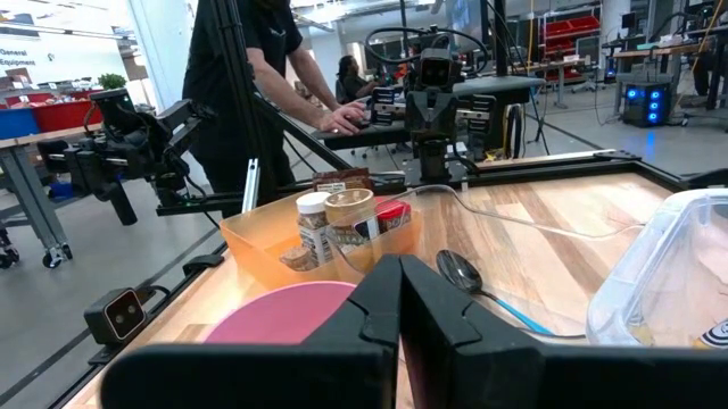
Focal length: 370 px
> how far apart the spot at (369, 21) and the spot at (17, 278)
Report lengths in centimetres.
458.5 centimeters
> The spot at (17, 278) is further than the spot at (534, 84) by how much in centimetres?
172.8 centimeters
> i need the depth for the spot at (329, 61)
Report lengths in centimetres.
498.2 centimeters
